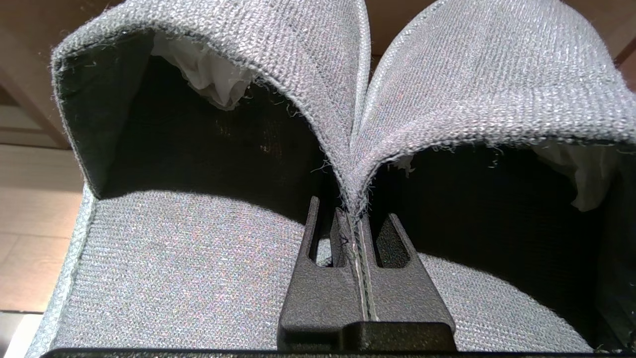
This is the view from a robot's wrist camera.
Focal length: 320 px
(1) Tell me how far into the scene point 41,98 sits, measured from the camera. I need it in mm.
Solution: 754
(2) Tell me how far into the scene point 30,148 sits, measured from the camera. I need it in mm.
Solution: 864
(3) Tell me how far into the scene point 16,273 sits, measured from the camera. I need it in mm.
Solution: 691
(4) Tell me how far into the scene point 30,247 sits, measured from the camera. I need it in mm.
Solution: 721
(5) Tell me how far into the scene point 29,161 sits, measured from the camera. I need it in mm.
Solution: 840
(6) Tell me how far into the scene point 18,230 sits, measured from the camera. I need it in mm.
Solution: 741
